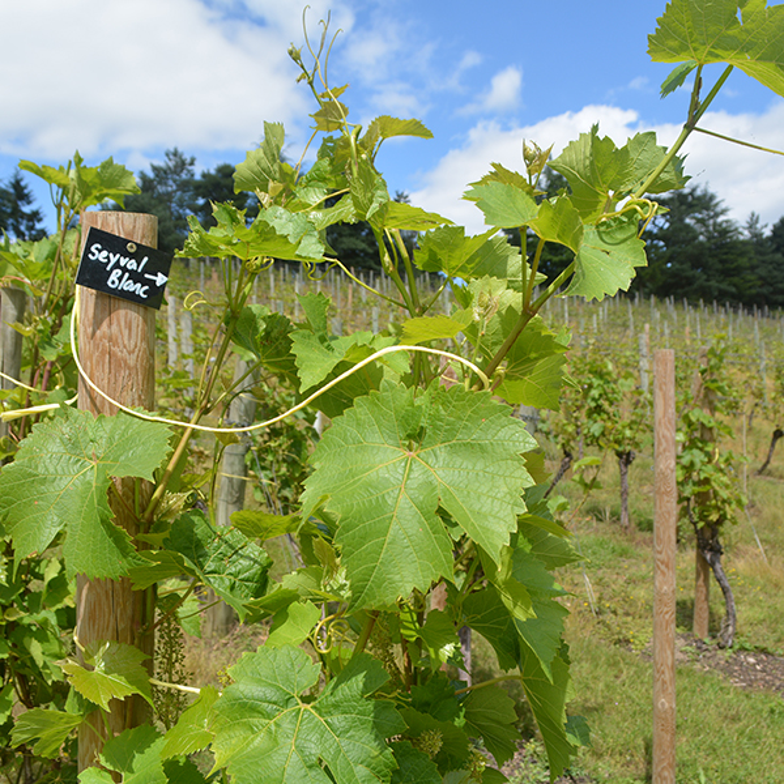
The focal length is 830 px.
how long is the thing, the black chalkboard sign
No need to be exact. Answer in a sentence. I make the black chalkboard sign about 10cm.
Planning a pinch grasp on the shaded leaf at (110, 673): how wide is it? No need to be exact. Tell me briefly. The shaded leaf at (110, 673): about 9cm.
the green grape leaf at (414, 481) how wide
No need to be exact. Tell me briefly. Around 17cm across.
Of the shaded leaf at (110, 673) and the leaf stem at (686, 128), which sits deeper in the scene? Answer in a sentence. The shaded leaf is farther.
